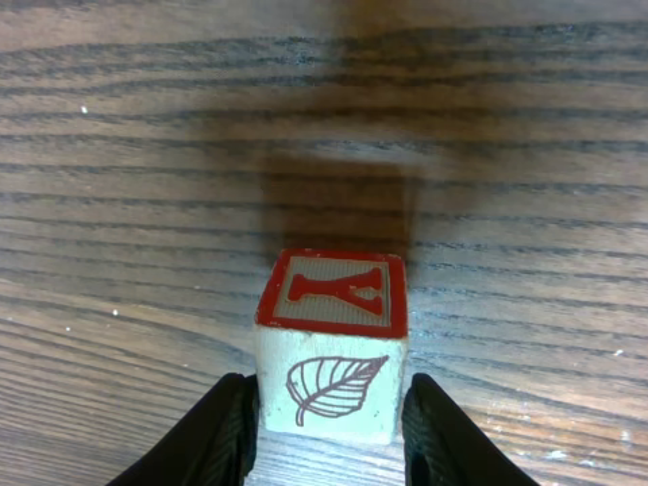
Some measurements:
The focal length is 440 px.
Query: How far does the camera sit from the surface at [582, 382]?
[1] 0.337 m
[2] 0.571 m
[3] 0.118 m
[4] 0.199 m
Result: 3
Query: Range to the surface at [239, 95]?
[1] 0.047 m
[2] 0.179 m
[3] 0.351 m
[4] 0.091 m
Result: 4
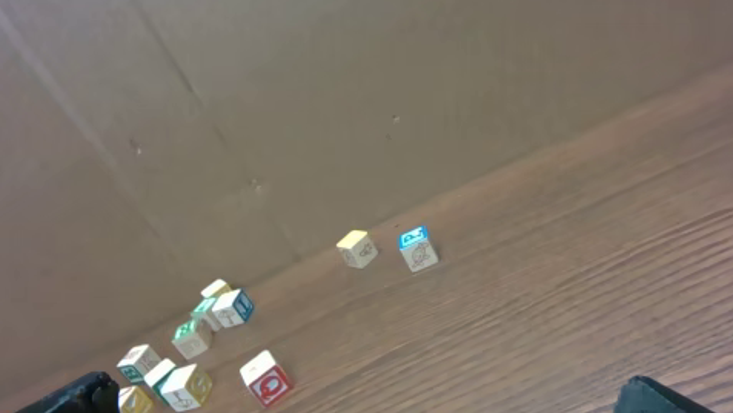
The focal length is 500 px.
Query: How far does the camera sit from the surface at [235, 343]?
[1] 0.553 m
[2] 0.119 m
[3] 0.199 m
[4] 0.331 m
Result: 1
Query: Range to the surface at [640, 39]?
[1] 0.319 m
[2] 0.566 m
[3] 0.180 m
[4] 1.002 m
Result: 2
